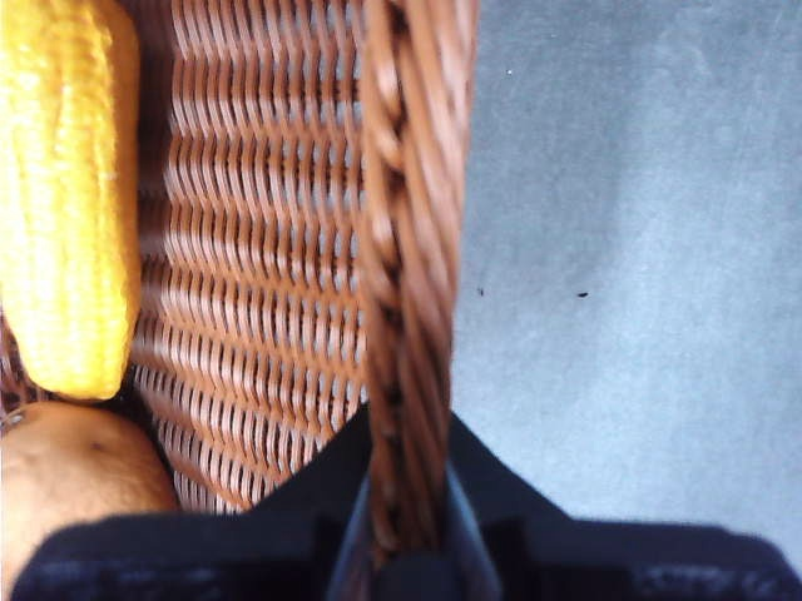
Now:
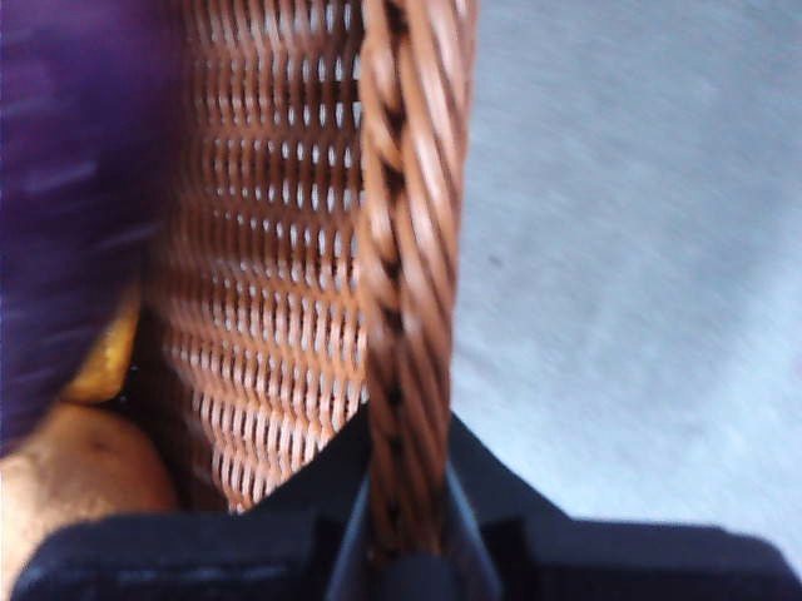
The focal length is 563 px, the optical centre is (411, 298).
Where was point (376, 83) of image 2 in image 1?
moved
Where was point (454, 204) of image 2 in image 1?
moved
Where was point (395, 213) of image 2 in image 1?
moved
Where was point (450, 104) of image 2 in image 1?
moved
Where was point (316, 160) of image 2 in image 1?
moved
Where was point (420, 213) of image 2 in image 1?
moved
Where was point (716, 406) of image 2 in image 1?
hidden
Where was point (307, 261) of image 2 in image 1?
moved
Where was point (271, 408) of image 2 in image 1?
moved
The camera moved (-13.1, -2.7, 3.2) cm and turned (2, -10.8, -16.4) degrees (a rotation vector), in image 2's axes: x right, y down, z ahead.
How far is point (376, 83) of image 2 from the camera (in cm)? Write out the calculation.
Same point in image 1: it moved, so can't triangulate
Depth by eye ≈ 8.5 cm
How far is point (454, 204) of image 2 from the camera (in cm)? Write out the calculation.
Same point in image 1: it moved, so can't triangulate
Depth by eye ≈ 8.6 cm
